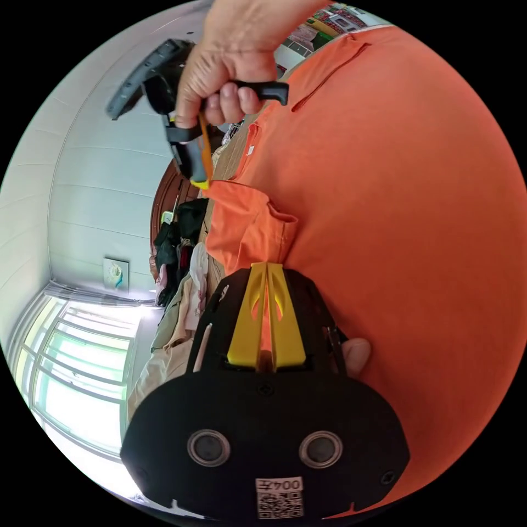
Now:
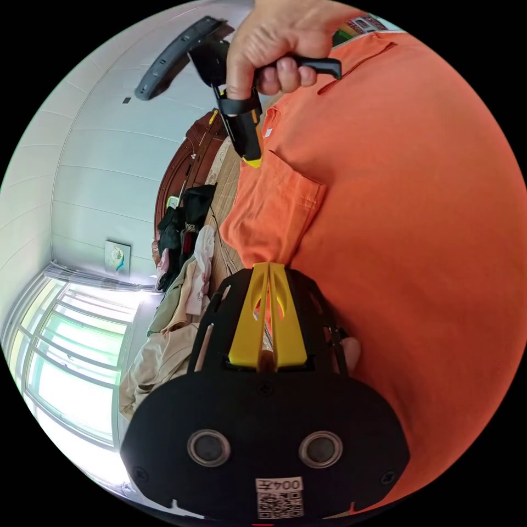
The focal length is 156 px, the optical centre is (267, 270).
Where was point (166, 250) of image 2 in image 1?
[163, 265]
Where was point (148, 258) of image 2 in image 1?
[146, 273]
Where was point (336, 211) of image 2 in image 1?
[300, 244]
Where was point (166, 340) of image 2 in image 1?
[168, 355]
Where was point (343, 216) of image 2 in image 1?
[306, 248]
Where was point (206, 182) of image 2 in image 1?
[198, 196]
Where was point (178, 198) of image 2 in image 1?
[172, 213]
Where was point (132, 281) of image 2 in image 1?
[131, 297]
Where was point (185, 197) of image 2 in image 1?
[178, 212]
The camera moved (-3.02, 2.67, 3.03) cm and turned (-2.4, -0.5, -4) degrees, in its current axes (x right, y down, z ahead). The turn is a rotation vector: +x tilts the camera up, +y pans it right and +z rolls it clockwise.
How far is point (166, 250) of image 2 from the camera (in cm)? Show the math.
In image 1: (163, 265)
Lens distortion: too large to triangulate
Depth by eye ≈ 141.4 cm
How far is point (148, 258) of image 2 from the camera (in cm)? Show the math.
In image 1: (146, 273)
Lens distortion: too large to triangulate
Depth by eye ≈ 236.7 cm
